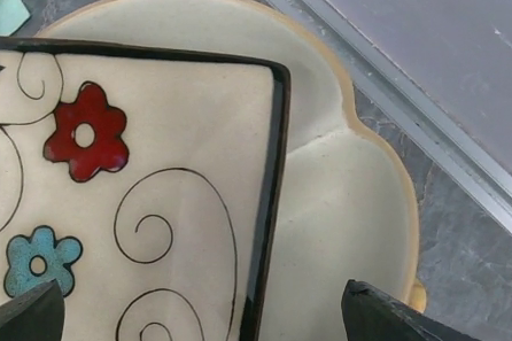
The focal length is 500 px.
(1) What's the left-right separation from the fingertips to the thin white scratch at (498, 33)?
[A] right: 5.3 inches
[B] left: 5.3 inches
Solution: A
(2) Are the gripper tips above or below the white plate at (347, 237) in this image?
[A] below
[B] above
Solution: A
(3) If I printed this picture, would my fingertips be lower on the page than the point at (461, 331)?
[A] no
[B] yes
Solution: A
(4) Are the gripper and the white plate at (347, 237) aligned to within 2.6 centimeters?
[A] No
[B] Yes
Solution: A
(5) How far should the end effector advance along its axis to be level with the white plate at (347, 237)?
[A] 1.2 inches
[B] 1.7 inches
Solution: B
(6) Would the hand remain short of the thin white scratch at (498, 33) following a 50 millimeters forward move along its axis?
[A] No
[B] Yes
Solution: B
